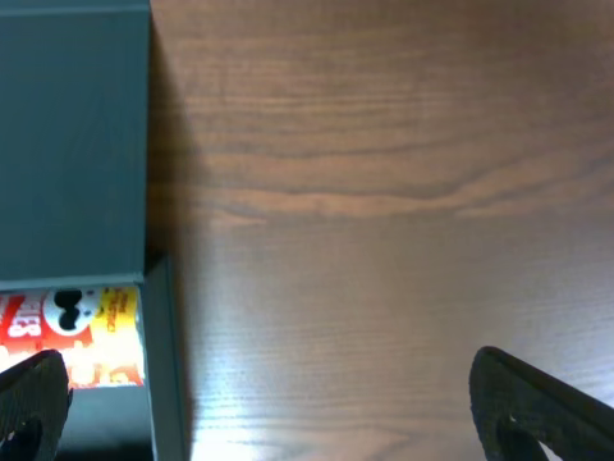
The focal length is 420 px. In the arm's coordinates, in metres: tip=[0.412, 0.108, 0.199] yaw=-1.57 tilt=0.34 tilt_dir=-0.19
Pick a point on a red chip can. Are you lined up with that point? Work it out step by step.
Red chip can: pixel (79, 322)
Spot straight below the gripper: (244, 249)
Error right in the picture ≈ -0.095 m
Error up in the picture ≈ -0.032 m
Picture right, in the arm's axes = (cos(yaw), sin(yaw)) = (cos(-1.57), sin(-1.57)) = (0.001, -1.000)
Picture up, in the arm's axes = (-sin(yaw), cos(yaw)) = (1.000, 0.001)
Move = error right * picture right + error up * picture up = -0.095 * (0.001, -1.000) + (-0.032) * (1.000, 0.001) = (-0.032, 0.095) m
Goal = tip + move = (0.412, 0.108) + (-0.032, 0.095) = (0.380, 0.203) m
Distance to move = sqrt((-0.032)^2 + 0.095^2) = 0.100 m
Lined up (within 0.02 m)? 0.100 >= 0.02, so no
